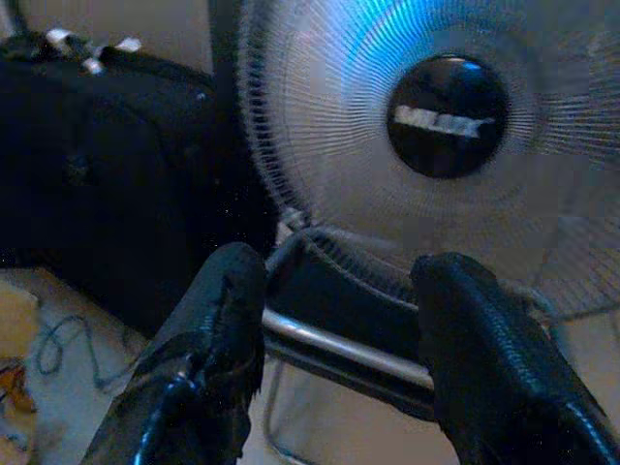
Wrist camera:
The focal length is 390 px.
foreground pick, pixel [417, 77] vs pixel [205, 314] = pixel [205, 314]
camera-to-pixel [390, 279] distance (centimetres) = 45
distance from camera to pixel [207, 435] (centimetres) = 6
